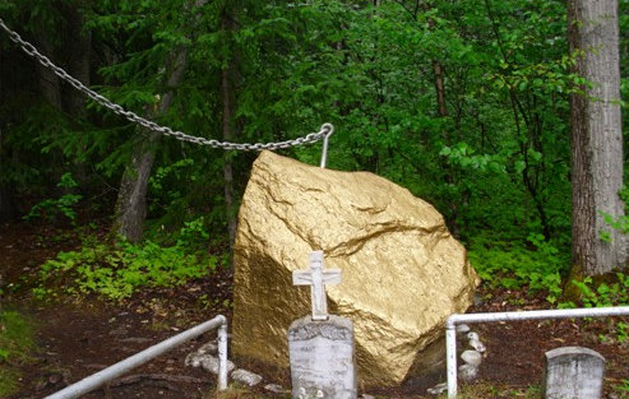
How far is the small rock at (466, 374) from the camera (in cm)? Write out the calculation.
Opposite edges: (457, 372), (478, 372)
Actual span: about 19.2 cm
Span in pixels = 478 - 457 = 21 px
Focal length: about 560 px
Depth = focal length * actual span / span in pixels = 560 * 19.2 / 21 = 512.0 cm
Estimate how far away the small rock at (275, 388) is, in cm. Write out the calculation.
Opposite edges: (264, 385), (287, 392)
Actual span: about 21.2 cm
Span in pixels = sqrt((287 - 264)^2 + (392 - 385)^2) = 24 px
Depth = focal length * actual span / span in pixels = 560 * 21.2 / 24 = 494.7 cm
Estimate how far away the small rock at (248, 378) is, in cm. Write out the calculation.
Opposite edges: (232, 371), (260, 382)
Actual span: about 28.0 cm
Span in pixels = sqrt((260 - 232)^2 + (382 - 371)^2) = 30 px
Depth = focal length * actual span / span in pixels = 560 * 28.0 / 30 = 522.7 cm
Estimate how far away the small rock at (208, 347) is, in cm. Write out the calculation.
Opposite edges: (196, 351), (217, 346)
Actual span: about 22.4 cm
Span in pixels = sqrt((217 - 196)^2 + (351 - 346)^2) = 22 px
Depth = focal length * actual span / span in pixels = 560 * 22.4 / 22 = 570.2 cm
